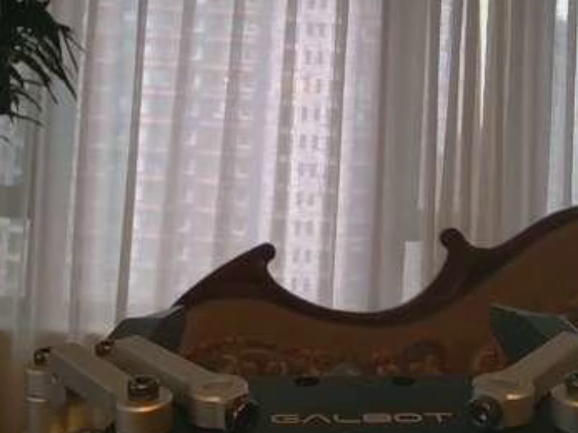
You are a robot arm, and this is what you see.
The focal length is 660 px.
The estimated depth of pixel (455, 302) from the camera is 1957 mm.
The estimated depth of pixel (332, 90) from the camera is 2542 mm.
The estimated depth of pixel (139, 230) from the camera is 2539 mm.
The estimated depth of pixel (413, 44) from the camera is 2548 mm.
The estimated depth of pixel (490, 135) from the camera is 2573 mm.
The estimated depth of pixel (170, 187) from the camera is 2538 mm.
